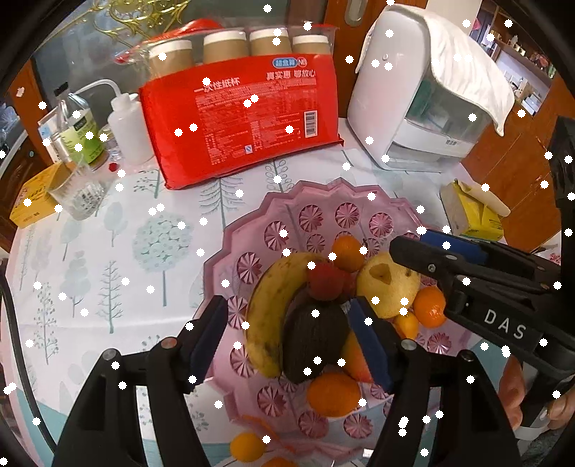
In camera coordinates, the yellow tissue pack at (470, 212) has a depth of 27.2cm.
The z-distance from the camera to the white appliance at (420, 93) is 20.3cm.
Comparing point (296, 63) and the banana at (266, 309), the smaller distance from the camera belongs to the banana at (266, 309).
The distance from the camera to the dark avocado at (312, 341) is 16.5cm.
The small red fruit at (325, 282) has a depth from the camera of 17.7cm.
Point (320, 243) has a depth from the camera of 24.4cm.
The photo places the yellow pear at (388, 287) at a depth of 18.8cm.
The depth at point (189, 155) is 24.0cm.
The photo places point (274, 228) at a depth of 21.7cm.
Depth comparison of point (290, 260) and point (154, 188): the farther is point (154, 188).
